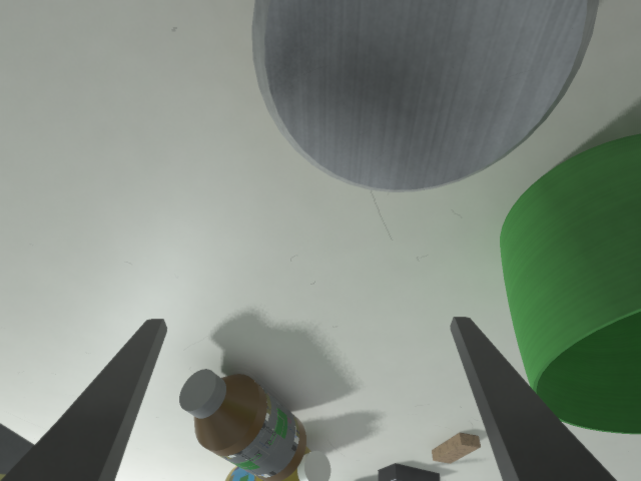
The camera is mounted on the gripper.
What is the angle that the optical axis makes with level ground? approx. 45°
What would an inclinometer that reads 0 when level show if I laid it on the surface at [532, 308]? approx. 88°
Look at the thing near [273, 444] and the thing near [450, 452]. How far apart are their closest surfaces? approx. 14.6 centimetres
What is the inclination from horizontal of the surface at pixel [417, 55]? approx. 0°
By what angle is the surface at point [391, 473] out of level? approx. 89°
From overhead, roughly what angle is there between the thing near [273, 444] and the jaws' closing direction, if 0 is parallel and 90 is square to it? approx. 66°
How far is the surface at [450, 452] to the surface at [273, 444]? approx. 19.0 centimetres
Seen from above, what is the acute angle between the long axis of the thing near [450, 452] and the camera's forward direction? approx. 10°
